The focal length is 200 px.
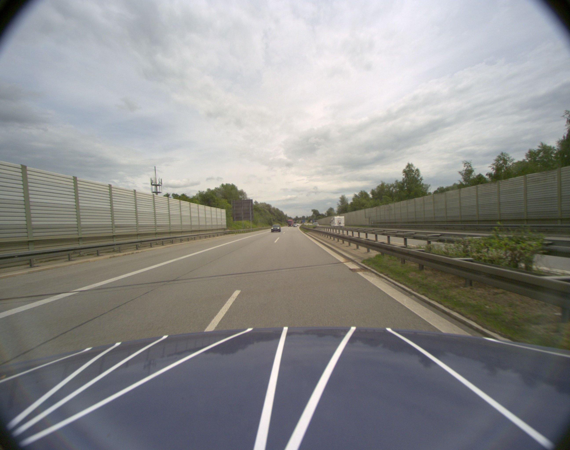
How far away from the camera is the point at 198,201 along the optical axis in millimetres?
38567

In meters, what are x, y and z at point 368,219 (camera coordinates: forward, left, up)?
(49.63, -20.40, 1.89)

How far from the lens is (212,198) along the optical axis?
46849 mm

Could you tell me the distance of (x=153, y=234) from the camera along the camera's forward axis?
1615cm

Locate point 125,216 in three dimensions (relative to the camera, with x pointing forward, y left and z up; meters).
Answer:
(13.51, 10.87, 0.73)

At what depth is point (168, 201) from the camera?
18.4 meters

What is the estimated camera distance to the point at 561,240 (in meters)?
12.1

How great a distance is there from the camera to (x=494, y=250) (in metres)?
4.16

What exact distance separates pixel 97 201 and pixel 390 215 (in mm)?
40222

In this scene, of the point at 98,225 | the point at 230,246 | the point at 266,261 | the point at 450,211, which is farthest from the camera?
the point at 450,211

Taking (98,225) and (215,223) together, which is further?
(215,223)

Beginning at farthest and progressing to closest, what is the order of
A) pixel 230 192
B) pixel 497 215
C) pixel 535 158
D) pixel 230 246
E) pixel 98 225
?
pixel 230 192 → pixel 535 158 → pixel 497 215 → pixel 230 246 → pixel 98 225

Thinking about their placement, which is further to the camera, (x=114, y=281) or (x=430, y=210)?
(x=430, y=210)

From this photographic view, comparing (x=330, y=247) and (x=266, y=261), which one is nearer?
(x=266, y=261)

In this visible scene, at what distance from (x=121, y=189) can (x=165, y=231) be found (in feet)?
17.4

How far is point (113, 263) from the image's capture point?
30.9ft

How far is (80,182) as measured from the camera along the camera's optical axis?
422 inches

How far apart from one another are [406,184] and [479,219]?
27.6m

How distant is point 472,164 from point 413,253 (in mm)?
54563

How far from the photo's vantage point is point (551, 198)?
14259 mm

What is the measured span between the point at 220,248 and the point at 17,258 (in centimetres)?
853

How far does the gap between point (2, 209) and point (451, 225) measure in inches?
1340

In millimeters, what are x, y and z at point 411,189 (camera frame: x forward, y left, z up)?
(43231, -27096, 8184)
